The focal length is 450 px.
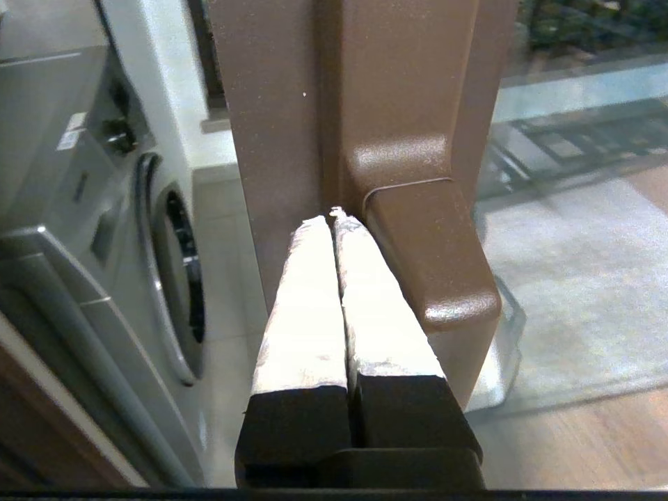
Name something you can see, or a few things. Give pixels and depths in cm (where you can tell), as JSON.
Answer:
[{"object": "washing machine", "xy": [56, 229], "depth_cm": 51.3}, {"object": "handle", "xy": [431, 264]}]

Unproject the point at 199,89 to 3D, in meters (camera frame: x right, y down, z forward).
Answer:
(-0.534, -0.636, 1.750)

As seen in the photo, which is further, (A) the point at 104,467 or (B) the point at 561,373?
(B) the point at 561,373

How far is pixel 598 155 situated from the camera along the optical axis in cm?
195.7

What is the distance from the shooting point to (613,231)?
1705 millimetres

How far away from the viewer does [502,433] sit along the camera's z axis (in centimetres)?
122.9

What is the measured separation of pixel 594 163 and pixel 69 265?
2.004 meters

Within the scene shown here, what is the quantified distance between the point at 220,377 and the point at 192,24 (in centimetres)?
126.0

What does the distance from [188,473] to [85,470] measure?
583mm

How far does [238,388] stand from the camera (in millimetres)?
1327

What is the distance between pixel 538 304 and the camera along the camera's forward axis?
1496 millimetres

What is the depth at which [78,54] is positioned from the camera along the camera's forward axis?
850 millimetres

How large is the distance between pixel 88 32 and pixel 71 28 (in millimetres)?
33

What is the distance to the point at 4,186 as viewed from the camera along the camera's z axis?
21.05 inches

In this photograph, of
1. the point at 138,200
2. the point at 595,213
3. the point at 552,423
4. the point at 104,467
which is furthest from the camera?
the point at 595,213

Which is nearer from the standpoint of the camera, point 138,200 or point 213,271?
point 138,200

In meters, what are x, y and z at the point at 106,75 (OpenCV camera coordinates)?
(-0.426, -0.328, 0.810)

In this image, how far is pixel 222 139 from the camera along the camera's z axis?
6.148ft
